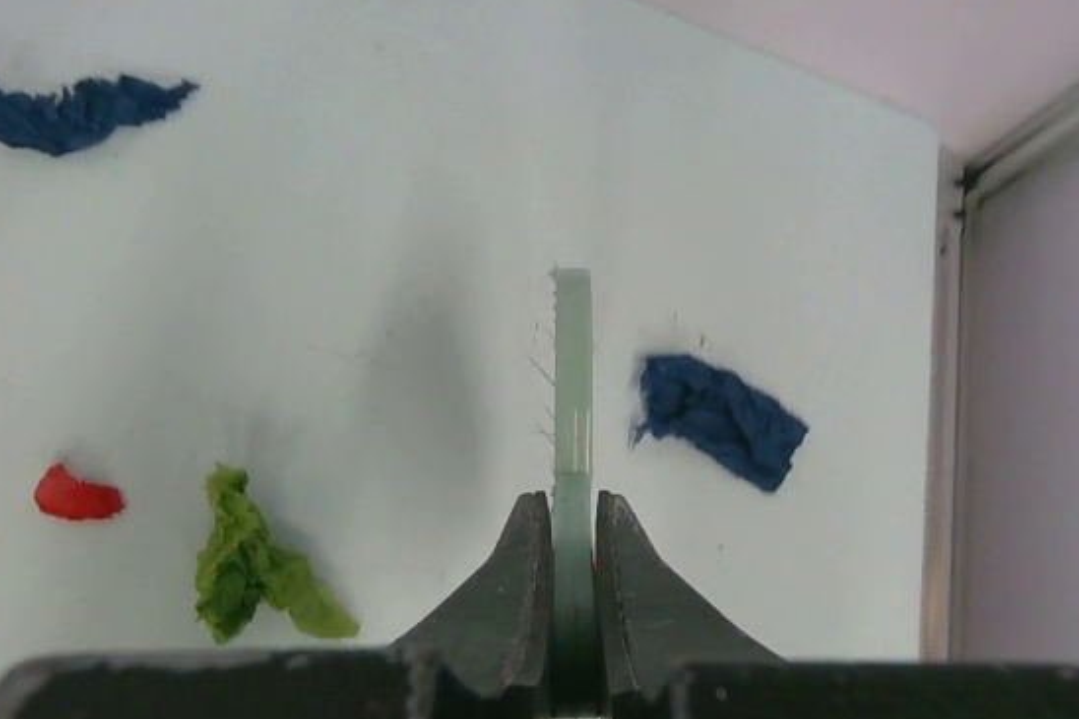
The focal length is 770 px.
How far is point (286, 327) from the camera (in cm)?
40.2
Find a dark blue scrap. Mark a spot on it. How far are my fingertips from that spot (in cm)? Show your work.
Where the fingertips would meet: pixel (577, 510), depth ≈ 14.9 cm
Dark blue scrap: pixel (699, 402), depth ≈ 45.3 cm
Ahead = object depth − fingertip depth = 45.3 − 14.9 = 30.4 cm
Right of the fingertips ≈ 6.9 cm
Down from the fingertips ≈ -2.8 cm
Total distance = √(ahead² + right² + down²) = √(30.4² + 6.9² + (-2.8)²) = 31.3 cm
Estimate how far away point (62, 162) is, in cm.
38.8
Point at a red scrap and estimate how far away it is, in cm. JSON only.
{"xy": [65, 497], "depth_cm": 34.5}
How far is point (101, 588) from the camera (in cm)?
34.9
